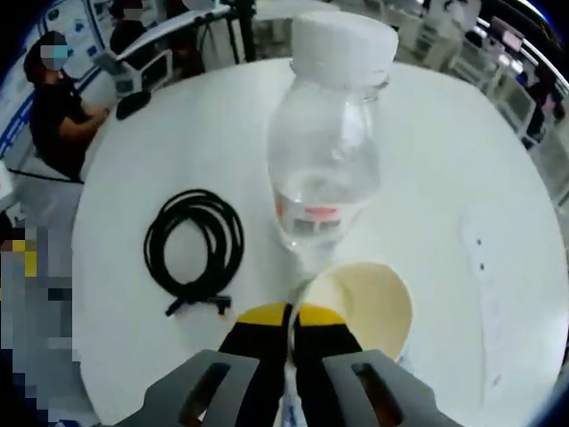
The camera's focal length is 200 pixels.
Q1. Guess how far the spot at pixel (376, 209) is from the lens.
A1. The spot at pixel (376, 209) has a depth from the camera of 20.5 cm.

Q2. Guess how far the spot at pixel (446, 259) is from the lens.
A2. The spot at pixel (446, 259) has a depth from the camera of 17.5 cm.

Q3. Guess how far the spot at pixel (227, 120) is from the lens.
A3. The spot at pixel (227, 120) has a depth from the camera of 27.2 cm.

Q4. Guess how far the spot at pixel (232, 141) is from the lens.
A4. The spot at pixel (232, 141) has a depth from the camera of 25.2 cm.

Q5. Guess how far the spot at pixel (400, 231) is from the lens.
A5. The spot at pixel (400, 231) has a depth from the camera of 19.3 cm.

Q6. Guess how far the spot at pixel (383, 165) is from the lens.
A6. The spot at pixel (383, 165) has a depth from the camera of 23.0 cm.

